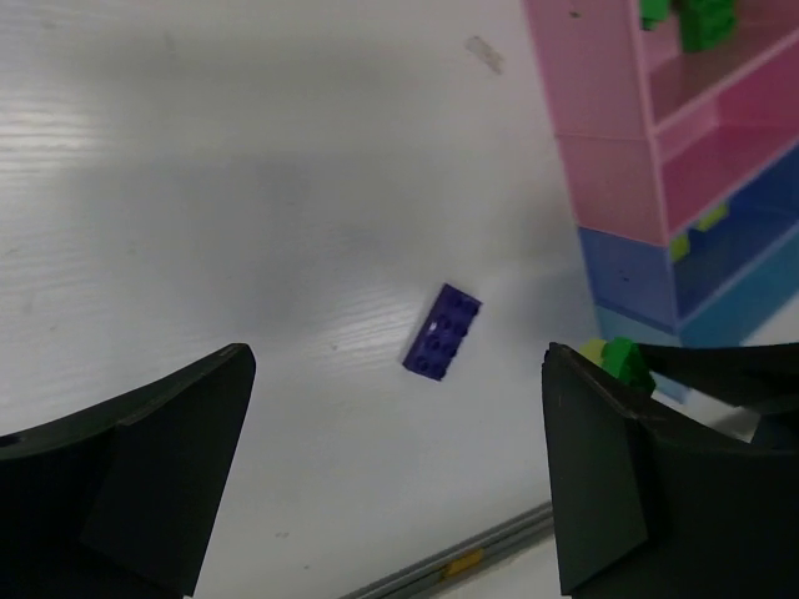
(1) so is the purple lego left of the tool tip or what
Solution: No.
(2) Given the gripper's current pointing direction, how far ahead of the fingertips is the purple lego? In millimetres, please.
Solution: 117
